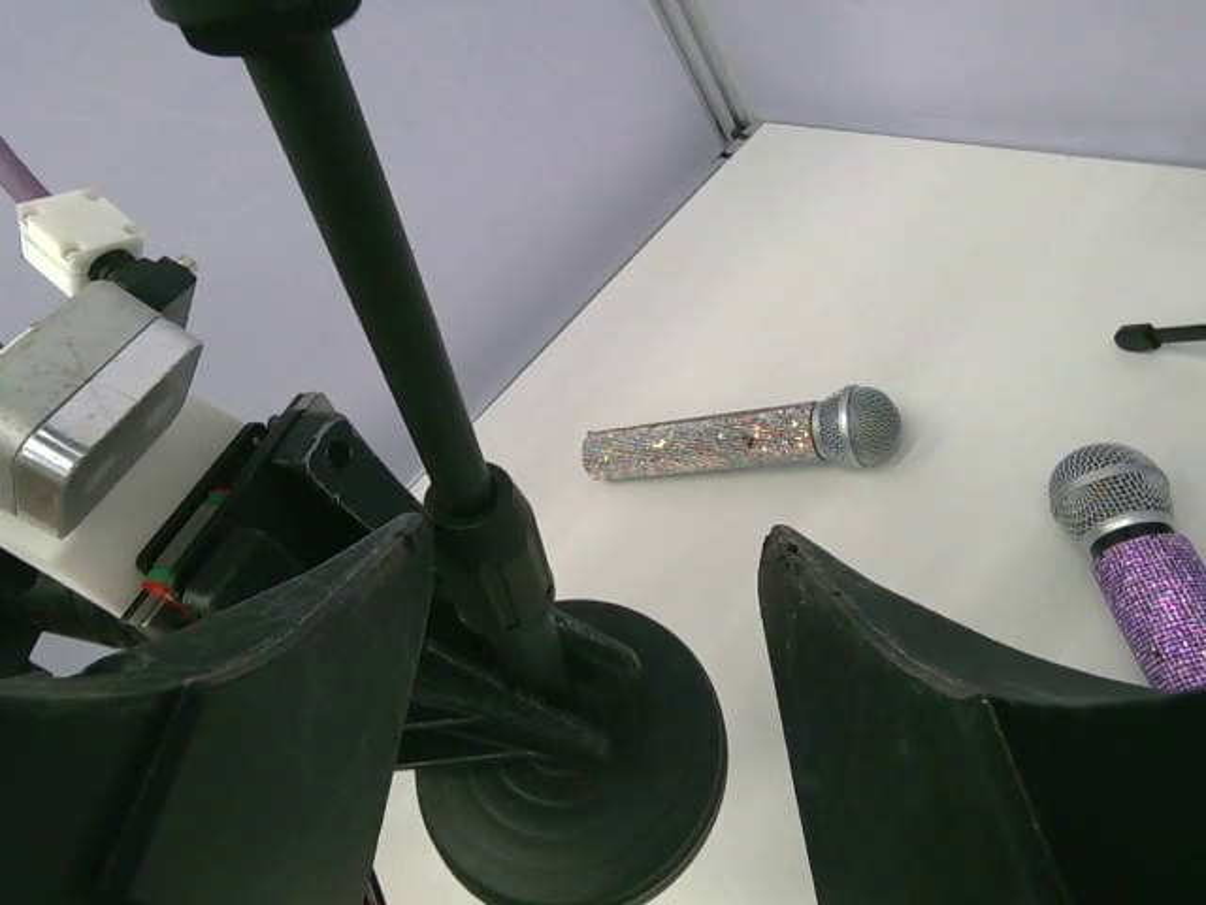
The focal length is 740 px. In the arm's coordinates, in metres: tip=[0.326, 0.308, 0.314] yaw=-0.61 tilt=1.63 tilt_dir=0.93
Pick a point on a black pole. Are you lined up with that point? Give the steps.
Black pole: at (298, 76)
Spot straight below the gripper: (918, 875)
Gap right in the image ≈ 0.013 m (measured in the arm's xy plane; from this camera angle, the point appears left of the landing spot)
Gap up in the image ≈ 0.006 m
Image right, in the arm's axes = (cos(yaw), sin(yaw)) = (cos(-0.61), sin(-0.61)) = (0.820, -0.573)
Image up, in the arm's axes = (-sin(yaw), cos(yaw)) = (0.573, 0.820)
Move = gap right × image right + gap up × image up = 0.013 × (0.820, -0.573) + 0.006 × (0.573, 0.820) = (0.014, -0.003) m
Target = tip + move = (0.326, 0.308) + (0.014, -0.003) = (0.340, 0.305) m
Length of the move = √(0.014² + (-0.003)²) = 0.014 m
Lined up (within 0.02 m)? 0.014 < 0.02, so yes
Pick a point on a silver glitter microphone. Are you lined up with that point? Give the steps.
Silver glitter microphone: at (848, 428)
Spot straight below the gripper: (918, 875)
Gap right in the image ≈ 0.033 m (measured in the arm's xy plane; from this camera angle, the point appears left of the landing spot)
Gap up in the image ≈ 0.223 m
Image right, in the arm's axes = (cos(yaw), sin(yaw)) = (cos(-0.61), sin(-0.61)) = (0.820, -0.573)
Image up, in the arm's axes = (-sin(yaw), cos(yaw)) = (0.573, 0.820)
Move = gap right × image right + gap up × image up = 0.033 × (0.820, -0.573) + 0.223 × (0.573, 0.820) = (0.155, 0.164) m
Target = tip + move = (0.326, 0.308) + (0.155, 0.164) = (0.481, 0.472) m
Length of the move = √(0.155² + 0.164²) = 0.226 m
Lined up (within 0.02 m)? 0.226 ≥ 0.02, so no
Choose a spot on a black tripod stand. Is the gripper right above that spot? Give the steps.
Black tripod stand: at (537, 824)
Spot straight below the gripper: (918, 875)
Gap right in the image ≈ -0.079 m
Gap up in the image ≈ -0.016 m (measured in the arm's xy plane; from this camera angle, the point appears above the landing spot)
Image right, in the arm's axes = (cos(yaw), sin(yaw)) = (cos(-0.61), sin(-0.61)) = (0.820, -0.573)
Image up, in the arm's axes = (-sin(yaw), cos(yaw)) = (0.573, 0.820)
Move = gap right × image right + gap up × image up = -0.079 × (0.820, -0.573) + (-0.016) × (0.573, 0.820) = (-0.074, 0.032) m
Target = tip + move = (0.326, 0.308) + (-0.074, 0.032) = (0.252, 0.340) m
Length of the move = √((-0.074)² + 0.032²) = 0.081 m
Lined up (within 0.02 m)? 0.081 ≥ 0.02, so no
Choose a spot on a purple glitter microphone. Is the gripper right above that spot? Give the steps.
Purple glitter microphone: at (1107, 491)
Spot straight below the gripper: (918, 875)
Gap right in the image ≈ 0.136 m
Gap up in the image ≈ 0.133 m
Image right, in the arm's axes = (cos(yaw), sin(yaw)) = (cos(-0.61), sin(-0.61)) = (0.820, -0.573)
Image up, in the arm's axes = (-sin(yaw), cos(yaw)) = (0.573, 0.820)
Move = gap right × image right + gap up × image up = 0.136 × (0.820, -0.573) + 0.133 × (0.573, 0.820) = (0.188, 0.031) m
Target = tip + move = (0.326, 0.308) + (0.188, 0.031) = (0.514, 0.339) m
Length of the move = √(0.188² + 0.031²) = 0.191 m
Lined up (within 0.02 m)? 0.191 ≥ 0.02, so no
